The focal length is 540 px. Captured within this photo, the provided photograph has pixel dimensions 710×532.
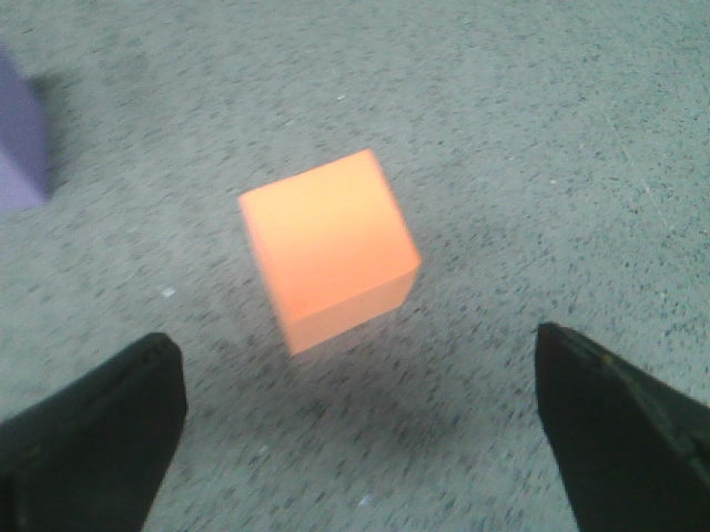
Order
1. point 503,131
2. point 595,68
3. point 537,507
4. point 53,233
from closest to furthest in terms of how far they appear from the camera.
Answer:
point 537,507 < point 53,233 < point 503,131 < point 595,68

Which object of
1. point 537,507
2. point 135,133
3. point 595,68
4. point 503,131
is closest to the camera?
point 537,507

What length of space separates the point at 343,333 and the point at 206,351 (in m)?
0.07

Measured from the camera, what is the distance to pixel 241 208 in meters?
0.29

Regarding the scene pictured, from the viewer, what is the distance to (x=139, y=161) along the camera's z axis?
0.979ft

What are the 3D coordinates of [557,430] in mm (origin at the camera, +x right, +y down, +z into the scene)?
(37, 35, 101)

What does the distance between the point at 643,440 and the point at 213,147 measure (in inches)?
10.72

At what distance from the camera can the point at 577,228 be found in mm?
305

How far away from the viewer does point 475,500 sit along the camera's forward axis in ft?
0.81

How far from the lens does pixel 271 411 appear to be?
0.25 meters

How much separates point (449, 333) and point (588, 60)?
0.21 m

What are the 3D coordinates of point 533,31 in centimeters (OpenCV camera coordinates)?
(11.7, -13.8, 36.1)

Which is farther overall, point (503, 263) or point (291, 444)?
point (503, 263)

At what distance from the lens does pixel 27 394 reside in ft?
0.81

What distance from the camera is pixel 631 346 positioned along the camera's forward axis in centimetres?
28.1

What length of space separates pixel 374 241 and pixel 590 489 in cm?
14.4

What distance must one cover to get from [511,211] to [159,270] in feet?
0.63

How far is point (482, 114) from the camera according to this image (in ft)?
1.08

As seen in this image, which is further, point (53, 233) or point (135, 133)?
point (135, 133)

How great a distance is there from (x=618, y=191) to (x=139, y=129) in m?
0.28

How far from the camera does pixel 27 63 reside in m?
0.32

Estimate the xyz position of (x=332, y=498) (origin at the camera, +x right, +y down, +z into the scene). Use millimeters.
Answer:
(-10, 113, 241)

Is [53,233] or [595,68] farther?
[595,68]
